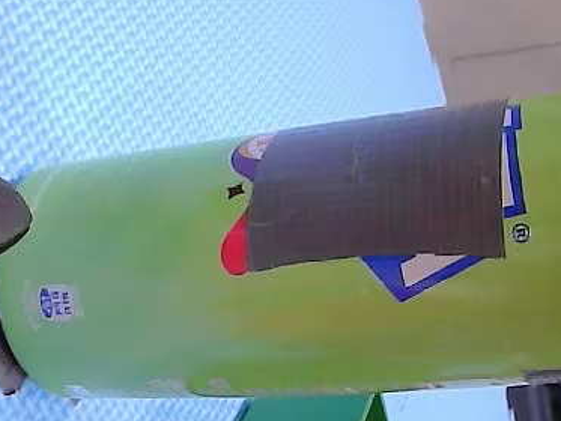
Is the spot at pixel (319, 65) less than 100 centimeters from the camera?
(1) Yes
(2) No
1
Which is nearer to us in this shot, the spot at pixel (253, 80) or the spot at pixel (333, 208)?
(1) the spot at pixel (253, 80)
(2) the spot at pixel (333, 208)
2
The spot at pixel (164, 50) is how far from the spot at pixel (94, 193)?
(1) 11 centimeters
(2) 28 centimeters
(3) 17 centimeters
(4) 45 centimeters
1
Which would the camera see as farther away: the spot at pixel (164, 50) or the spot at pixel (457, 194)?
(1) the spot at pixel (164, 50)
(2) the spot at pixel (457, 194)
1
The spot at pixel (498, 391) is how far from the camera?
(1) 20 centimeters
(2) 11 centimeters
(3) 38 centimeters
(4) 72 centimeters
4
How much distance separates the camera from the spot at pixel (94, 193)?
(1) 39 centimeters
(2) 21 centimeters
2
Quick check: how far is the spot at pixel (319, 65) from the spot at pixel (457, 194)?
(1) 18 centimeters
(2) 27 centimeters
2
